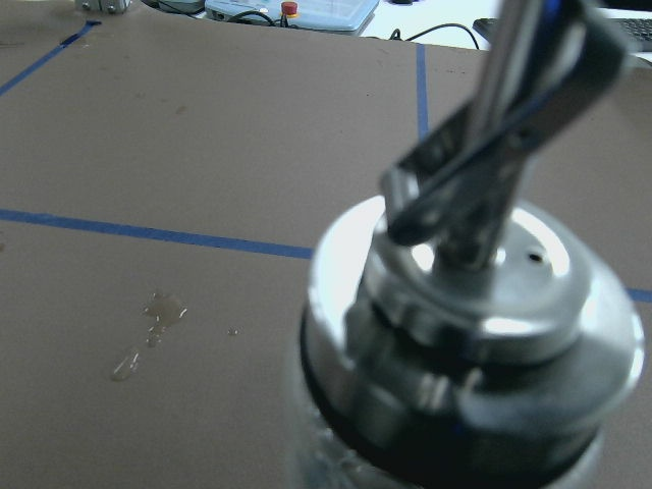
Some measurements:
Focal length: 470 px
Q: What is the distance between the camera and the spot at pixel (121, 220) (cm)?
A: approx. 32.4 centimetres
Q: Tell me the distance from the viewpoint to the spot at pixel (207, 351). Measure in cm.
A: approx. 25.2 centimetres
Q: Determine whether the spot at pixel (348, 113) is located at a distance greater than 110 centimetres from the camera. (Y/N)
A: N
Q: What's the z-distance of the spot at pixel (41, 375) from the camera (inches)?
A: approx. 9.3 inches
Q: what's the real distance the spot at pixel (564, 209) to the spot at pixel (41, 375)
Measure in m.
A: approx. 0.365 metres
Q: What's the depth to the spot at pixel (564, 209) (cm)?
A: approx. 36.6 centimetres
